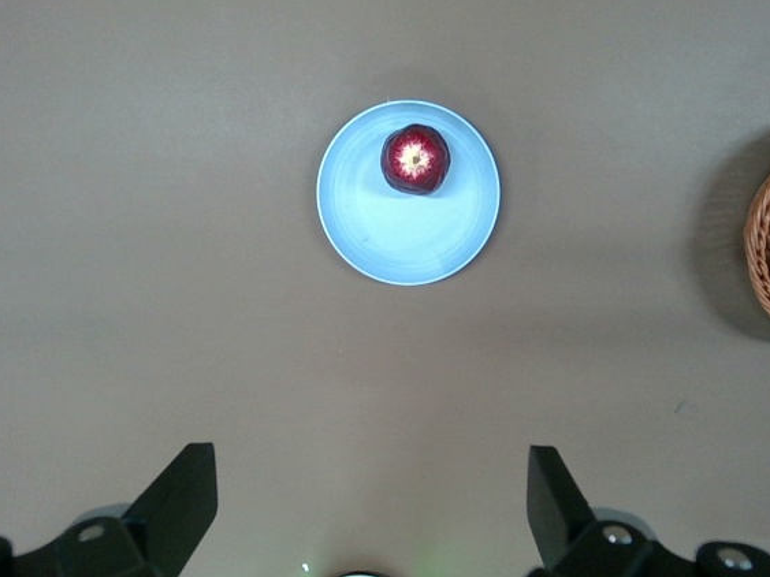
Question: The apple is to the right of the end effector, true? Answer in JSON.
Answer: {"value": true}

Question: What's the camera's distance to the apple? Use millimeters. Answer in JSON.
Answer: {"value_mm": 509}

